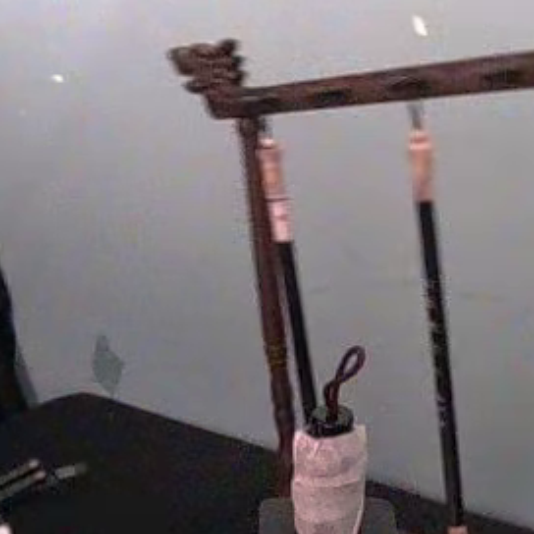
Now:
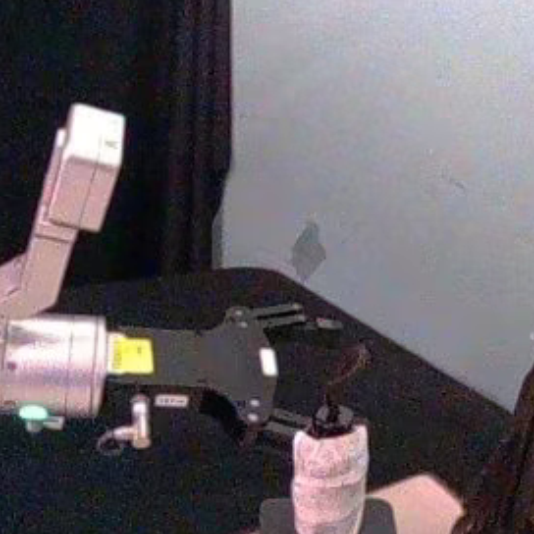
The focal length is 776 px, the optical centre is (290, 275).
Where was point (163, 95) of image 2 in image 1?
out of view
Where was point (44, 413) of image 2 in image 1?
out of view
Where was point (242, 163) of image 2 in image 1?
[19, 297]
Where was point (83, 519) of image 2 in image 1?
out of view
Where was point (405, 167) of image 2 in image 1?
[159, 259]
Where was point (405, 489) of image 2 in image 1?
out of view
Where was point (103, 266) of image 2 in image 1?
out of view
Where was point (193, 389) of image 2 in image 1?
out of view
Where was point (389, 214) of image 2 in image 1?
[162, 308]
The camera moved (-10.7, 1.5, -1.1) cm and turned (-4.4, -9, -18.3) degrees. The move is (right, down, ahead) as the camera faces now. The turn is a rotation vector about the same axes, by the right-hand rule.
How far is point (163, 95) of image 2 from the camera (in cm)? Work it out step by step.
Same point in image 1: out of view, so can't triangulate
Depth ≈ 103.6 cm
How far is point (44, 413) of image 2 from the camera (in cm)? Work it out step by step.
Same point in image 1: out of view, so can't triangulate
Depth ≈ 41.3 cm
